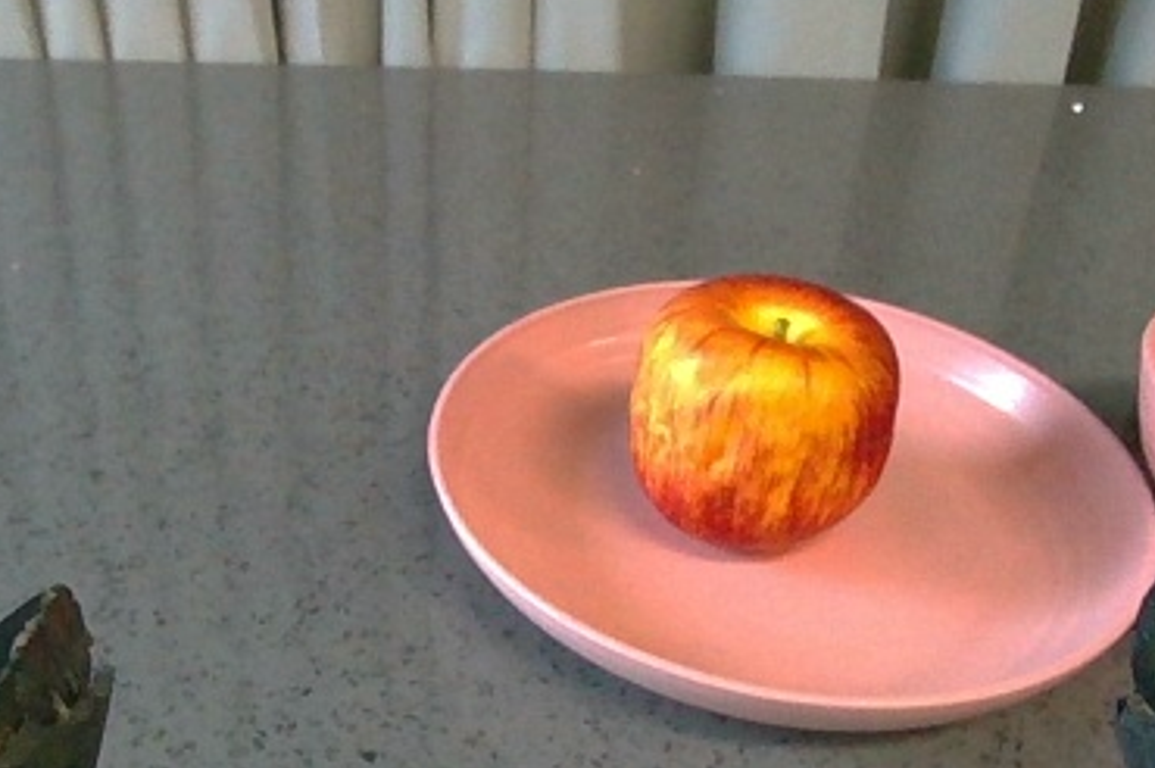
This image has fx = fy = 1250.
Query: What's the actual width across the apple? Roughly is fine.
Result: Roughly 7 cm
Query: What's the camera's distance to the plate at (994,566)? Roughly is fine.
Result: Roughly 34 cm
